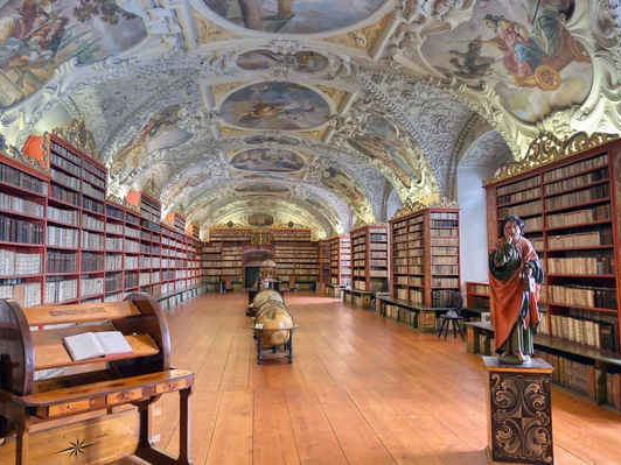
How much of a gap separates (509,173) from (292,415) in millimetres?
5561

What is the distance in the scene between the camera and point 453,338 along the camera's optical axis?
378 inches

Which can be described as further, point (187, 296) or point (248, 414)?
point (187, 296)

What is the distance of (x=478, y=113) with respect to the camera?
8.95 m

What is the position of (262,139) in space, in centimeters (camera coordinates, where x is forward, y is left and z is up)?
(1417, 163, 314)

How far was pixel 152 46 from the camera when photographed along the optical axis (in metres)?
7.10

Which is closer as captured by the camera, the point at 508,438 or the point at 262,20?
the point at 508,438

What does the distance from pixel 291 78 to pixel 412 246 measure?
5.86 meters

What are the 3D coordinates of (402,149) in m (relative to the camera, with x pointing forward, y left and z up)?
(11.55, -2.50, 2.26)

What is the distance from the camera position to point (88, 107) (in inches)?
345

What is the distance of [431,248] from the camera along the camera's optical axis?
10.9 metres

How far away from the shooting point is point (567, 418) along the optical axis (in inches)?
181

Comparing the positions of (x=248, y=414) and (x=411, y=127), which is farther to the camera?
(x=411, y=127)

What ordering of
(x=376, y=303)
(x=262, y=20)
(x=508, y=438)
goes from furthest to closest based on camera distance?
1. (x=376, y=303)
2. (x=262, y=20)
3. (x=508, y=438)

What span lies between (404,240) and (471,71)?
6114 mm

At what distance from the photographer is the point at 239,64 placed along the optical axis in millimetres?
8644

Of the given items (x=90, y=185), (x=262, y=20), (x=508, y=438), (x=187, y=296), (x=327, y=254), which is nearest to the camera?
(x=508, y=438)

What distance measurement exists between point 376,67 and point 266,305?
506 centimetres

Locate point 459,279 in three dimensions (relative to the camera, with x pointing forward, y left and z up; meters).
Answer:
(10.88, -3.81, -1.20)

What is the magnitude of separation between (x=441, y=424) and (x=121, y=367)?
126 inches

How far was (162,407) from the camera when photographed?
489cm

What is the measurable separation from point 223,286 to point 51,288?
20.6 m

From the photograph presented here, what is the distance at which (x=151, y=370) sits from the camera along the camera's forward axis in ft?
11.2
